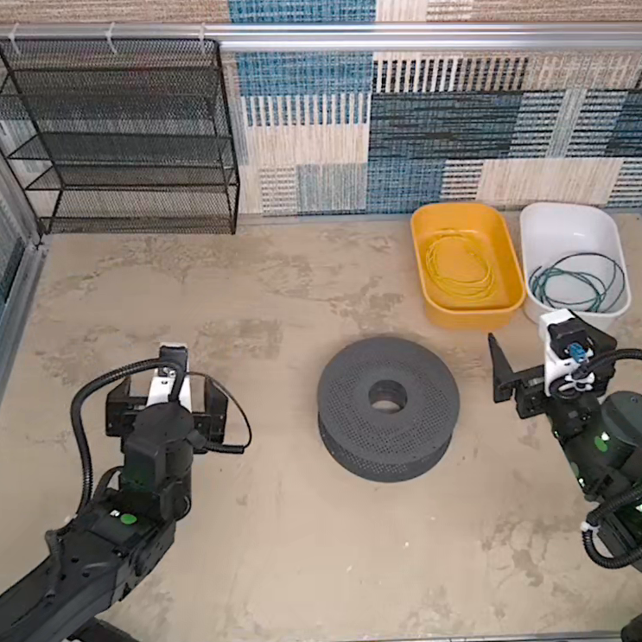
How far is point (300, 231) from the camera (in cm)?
123.5
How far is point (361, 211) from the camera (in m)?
1.27
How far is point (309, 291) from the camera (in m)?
1.14
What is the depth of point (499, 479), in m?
0.91
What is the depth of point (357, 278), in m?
1.15
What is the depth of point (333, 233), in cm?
121.3
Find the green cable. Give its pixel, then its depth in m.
(578, 282), 1.136 m
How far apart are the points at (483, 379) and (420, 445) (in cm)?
19.7
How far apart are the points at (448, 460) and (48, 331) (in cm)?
68.0
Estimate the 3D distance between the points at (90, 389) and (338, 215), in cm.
75.1
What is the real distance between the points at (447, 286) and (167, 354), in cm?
55.7
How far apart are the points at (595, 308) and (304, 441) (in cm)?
54.8
